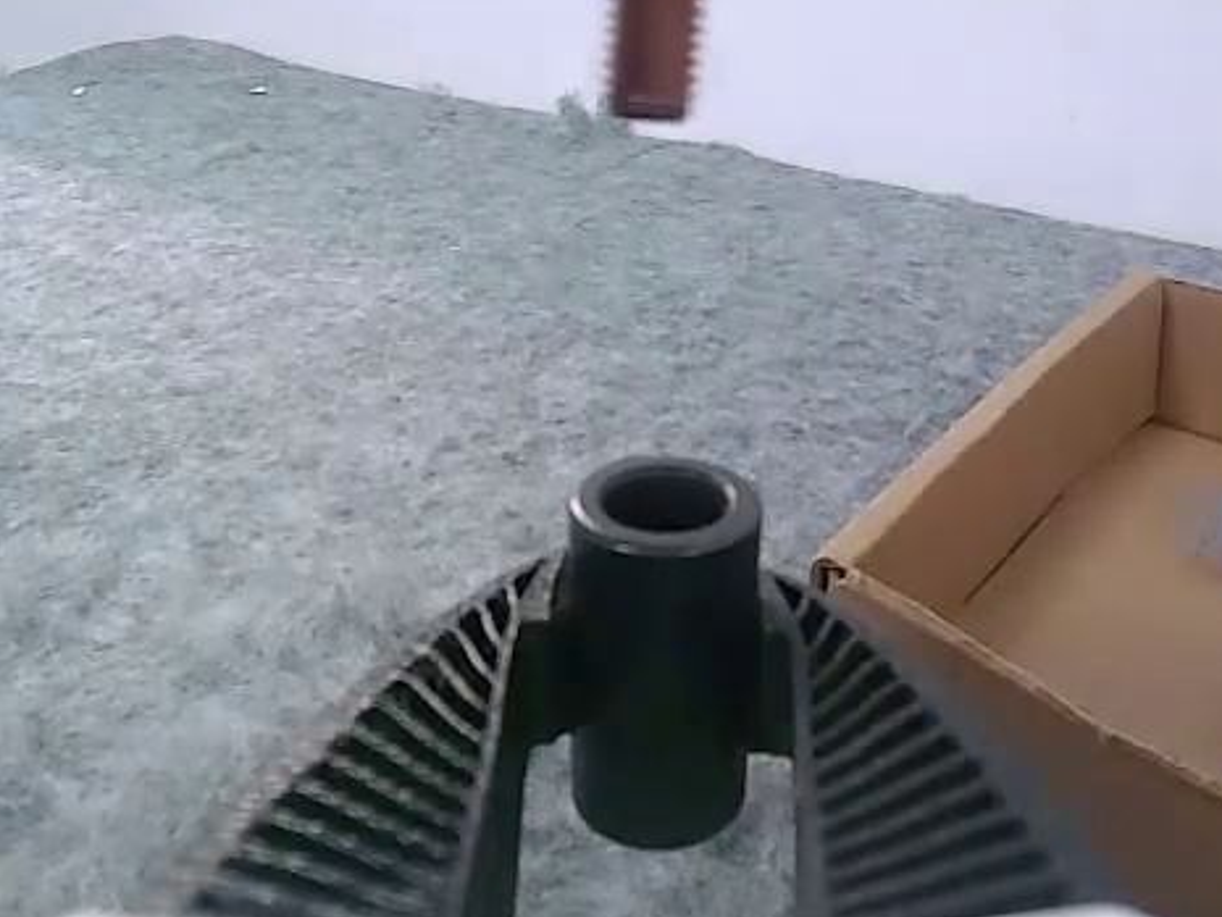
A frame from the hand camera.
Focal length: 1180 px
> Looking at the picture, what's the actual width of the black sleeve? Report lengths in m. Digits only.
0.019
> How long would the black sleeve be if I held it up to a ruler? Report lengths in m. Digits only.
0.038
